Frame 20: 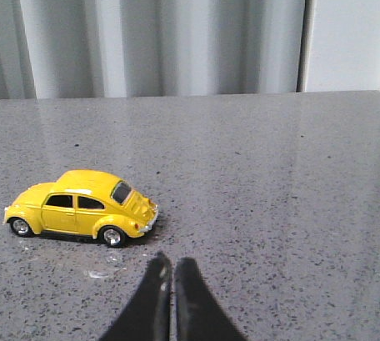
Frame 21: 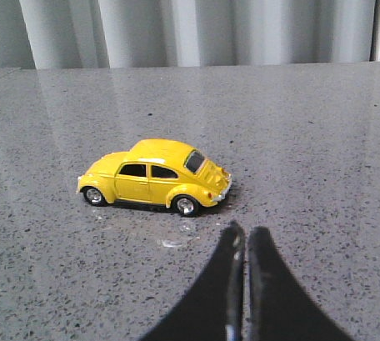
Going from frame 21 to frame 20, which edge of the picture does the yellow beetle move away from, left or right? right
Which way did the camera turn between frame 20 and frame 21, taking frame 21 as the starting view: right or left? right
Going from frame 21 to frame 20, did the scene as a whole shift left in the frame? yes
